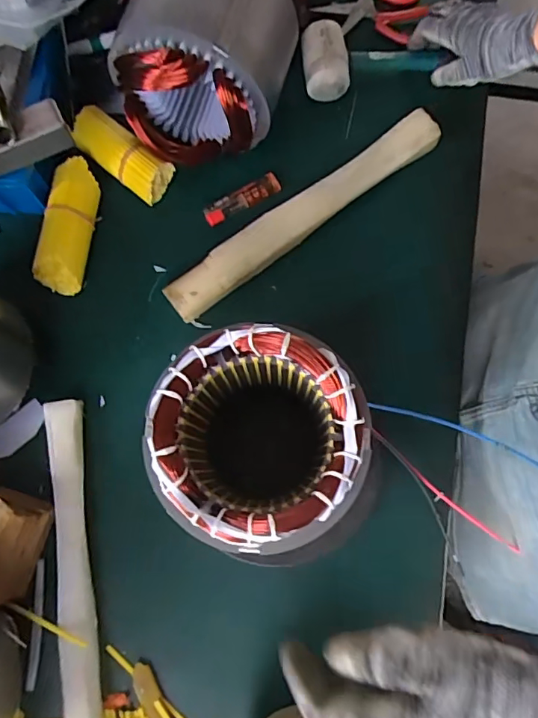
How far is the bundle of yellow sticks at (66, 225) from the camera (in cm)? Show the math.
Edges: (82, 156), (53, 292)
Physical span ~ 14.2 cm
Span in the image = sqrt((82 - 53)**2 + (292 - 156)**2) = 139 px
Focal length ~ 500 px
Depth = focal length * physical span / span in the image = 500 * 14.2 / 139 = 51.1 cm
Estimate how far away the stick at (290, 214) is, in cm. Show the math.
Edges: (172, 307), (433, 120)
Physical span ~ 33.2 cm
Span in the image = sqrt((433 - 172)**2 + (307 - 120)**2) = 321 px
Depth = focal length * physical span / span in the image = 500 * 33.2 / 321 = 51.7 cm
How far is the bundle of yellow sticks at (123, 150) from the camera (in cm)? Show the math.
Edges: (75, 117), (167, 189)
Physical span ~ 12.2 cm
Span in the image = sqrt((167 - 75)**2 + (189 - 117)**2) = 117 px
Depth = focal length * physical span / span in the image = 500 * 12.2 / 117 = 52.1 cm
